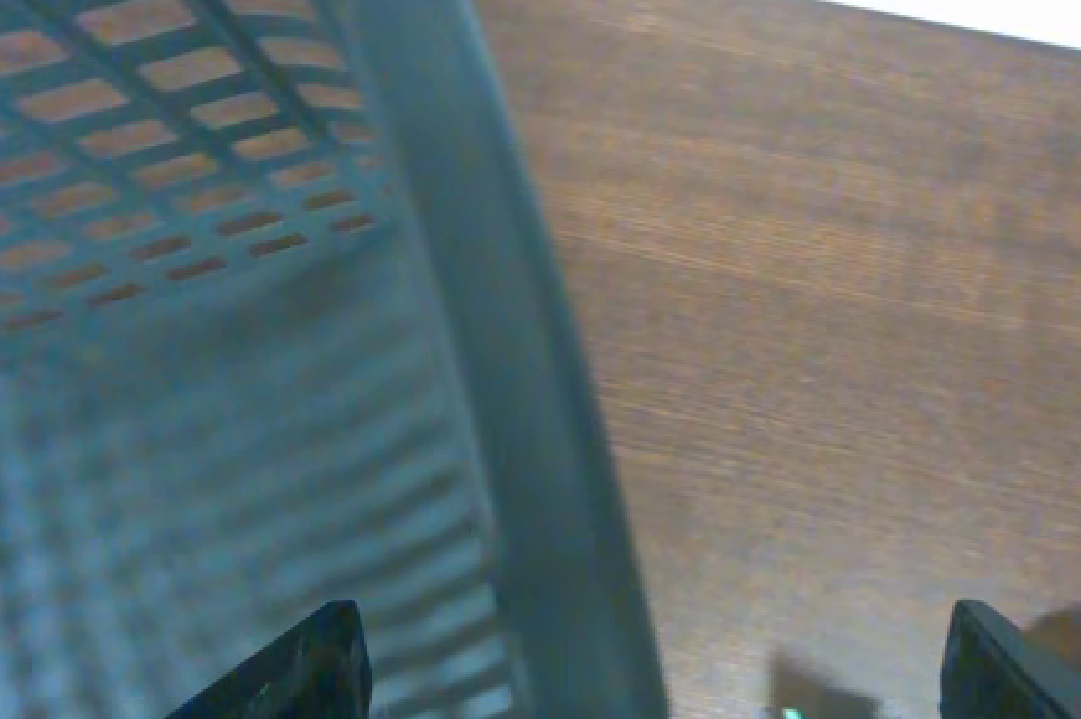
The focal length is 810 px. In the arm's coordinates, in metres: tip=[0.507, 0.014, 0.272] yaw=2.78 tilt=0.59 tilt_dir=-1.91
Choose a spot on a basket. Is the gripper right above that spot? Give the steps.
Basket: at (234, 402)
Where the gripper would land: (669, 523)
Offset right in the image ≈ -0.195 m
Offset up in the image ≈ 0.051 m
Image right, in the arm's axes = (cos(yaw), sin(yaw)) = (cos(2.78), sin(2.78)) = (-0.935, 0.354)
Image up, in the arm's axes = (-sin(yaw), cos(yaw)) = (-0.354, -0.935)
Move = offset right × image right + offset up × image up = -0.195 × (-0.935, 0.354) + 0.051 × (-0.354, -0.935) = (0.164, -0.117) m
Target = tip + move = (0.507, 0.014) + (0.164, -0.117) = (0.671, -0.103) m
Length of the move = √(0.164² + (-0.117)²) = 0.201 m
Lined up (within 0.02 m)? 0.201 ≥ 0.02, so no
